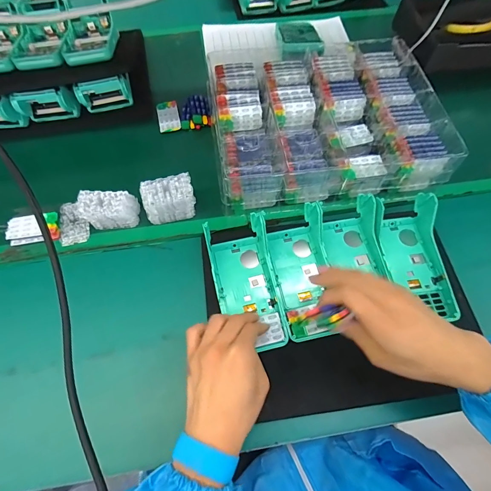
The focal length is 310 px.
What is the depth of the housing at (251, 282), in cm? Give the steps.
Endpoints: (252, 213), (280, 347)
Actual size ≈ 17.9 cm
Size in pixels = √((280 − 252)² + (347 − 213)²) = 137 px
Depth = focal length × actual size ÷ size in pixels = 310 × 17.9 ÷ 137 = 40.5 cm
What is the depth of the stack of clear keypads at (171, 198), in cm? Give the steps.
Endpoints: (142, 205), (194, 194)
Actual size ≈ 7.5 cm
Size in pixels = √((194 − 142)² + (205 − 194)²) = 53 px
Depth = focal length × actual size ÷ size in pixels = 310 × 7.5 ÷ 53 = 43.9 cm
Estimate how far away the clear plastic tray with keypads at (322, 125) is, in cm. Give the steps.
Endpoints: (218, 172), (465, 143)
Actual size ≈ 40.8 cm
Size in pixels = √((465 − 218)² + (172 − 143)²) = 249 px
Depth = focal length × actual size ÷ size in pixels = 310 × 40.8 ÷ 249 = 50.8 cm
